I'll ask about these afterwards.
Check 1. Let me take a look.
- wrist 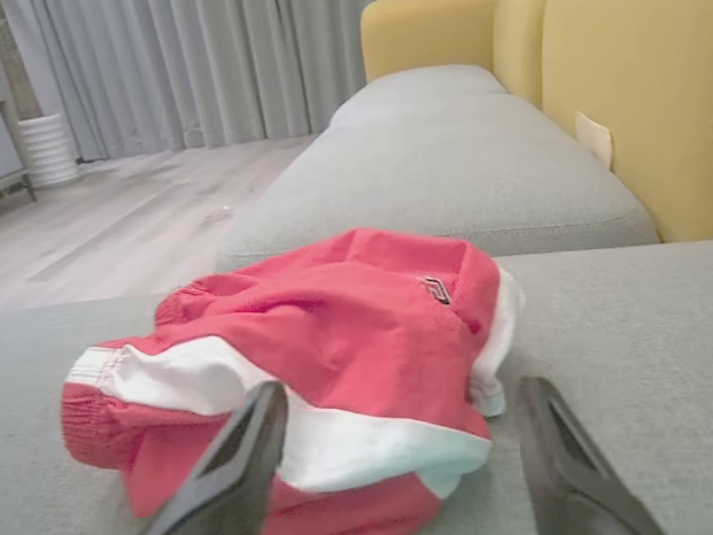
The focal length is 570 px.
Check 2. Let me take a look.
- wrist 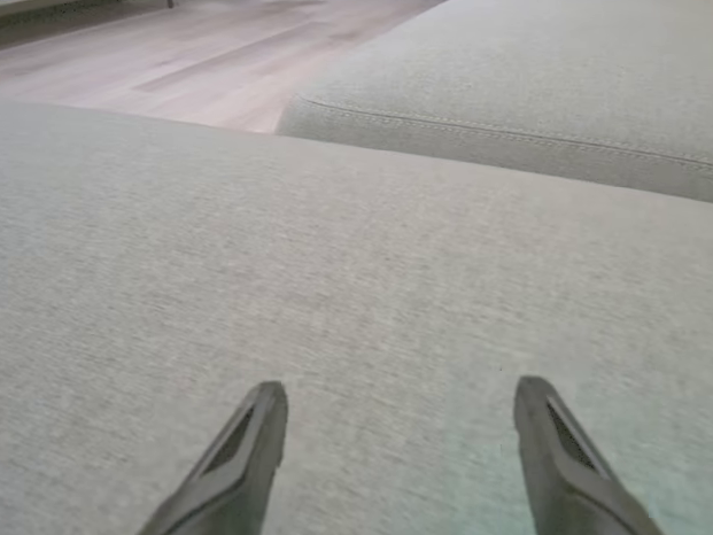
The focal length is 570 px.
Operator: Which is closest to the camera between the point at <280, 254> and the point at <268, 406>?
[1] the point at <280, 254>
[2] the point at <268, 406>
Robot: 2
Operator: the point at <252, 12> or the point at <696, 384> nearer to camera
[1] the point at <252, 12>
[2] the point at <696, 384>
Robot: 2
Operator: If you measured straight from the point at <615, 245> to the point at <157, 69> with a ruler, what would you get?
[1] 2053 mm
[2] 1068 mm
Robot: 1
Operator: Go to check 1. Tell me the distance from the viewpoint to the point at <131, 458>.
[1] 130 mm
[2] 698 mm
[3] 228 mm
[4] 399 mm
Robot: 3
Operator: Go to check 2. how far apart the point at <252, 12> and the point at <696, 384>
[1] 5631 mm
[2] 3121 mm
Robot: 2
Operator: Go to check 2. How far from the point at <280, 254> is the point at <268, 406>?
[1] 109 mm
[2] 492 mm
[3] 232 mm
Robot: 1
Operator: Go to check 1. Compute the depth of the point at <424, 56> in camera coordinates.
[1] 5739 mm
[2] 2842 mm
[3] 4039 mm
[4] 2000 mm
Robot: 2
